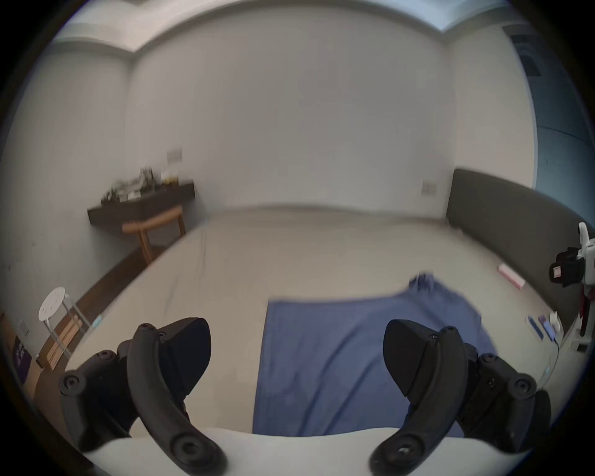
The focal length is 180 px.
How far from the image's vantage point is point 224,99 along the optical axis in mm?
988

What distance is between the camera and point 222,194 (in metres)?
1.32

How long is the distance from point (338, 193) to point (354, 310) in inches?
39.63

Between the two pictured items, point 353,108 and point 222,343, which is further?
point 353,108

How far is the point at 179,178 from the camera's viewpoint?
1.26m

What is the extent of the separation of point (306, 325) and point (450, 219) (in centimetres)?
161.1

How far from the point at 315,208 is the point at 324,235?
48.6 cm

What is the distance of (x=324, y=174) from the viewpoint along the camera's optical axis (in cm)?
123.2

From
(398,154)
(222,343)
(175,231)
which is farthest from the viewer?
(175,231)

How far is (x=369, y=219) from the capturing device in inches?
45.36

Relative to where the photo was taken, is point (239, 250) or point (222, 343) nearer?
point (222, 343)

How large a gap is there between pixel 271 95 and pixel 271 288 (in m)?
1.27

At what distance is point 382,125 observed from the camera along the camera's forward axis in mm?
1039

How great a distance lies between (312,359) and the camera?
323mm

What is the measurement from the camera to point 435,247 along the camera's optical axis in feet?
2.61

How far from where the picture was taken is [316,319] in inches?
16.79

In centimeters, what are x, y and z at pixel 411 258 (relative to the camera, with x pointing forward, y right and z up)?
(69.7, 52.0, -9.1)

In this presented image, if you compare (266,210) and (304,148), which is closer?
(304,148)

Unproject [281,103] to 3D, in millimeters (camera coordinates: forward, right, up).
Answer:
(1015, -117, 965)

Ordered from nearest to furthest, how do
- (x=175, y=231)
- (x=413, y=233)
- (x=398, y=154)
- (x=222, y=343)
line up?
1. (x=222, y=343)
2. (x=413, y=233)
3. (x=398, y=154)
4. (x=175, y=231)

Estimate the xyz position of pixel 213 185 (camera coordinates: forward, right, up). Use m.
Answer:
(1.288, -0.682, 0.435)

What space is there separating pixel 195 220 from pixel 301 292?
1346 mm

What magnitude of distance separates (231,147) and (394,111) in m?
1.28
